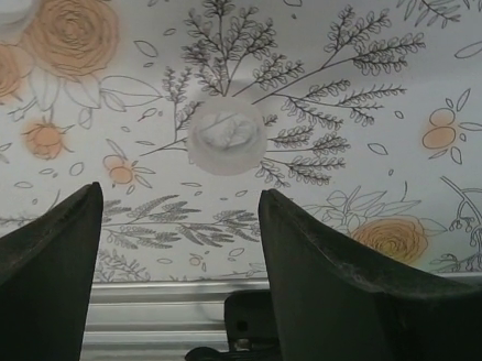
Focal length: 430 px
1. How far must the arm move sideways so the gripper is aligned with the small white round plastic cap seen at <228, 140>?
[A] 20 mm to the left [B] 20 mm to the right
[B] 20 mm to the right
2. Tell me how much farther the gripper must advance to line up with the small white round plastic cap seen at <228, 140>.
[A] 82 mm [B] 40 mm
[B] 40 mm
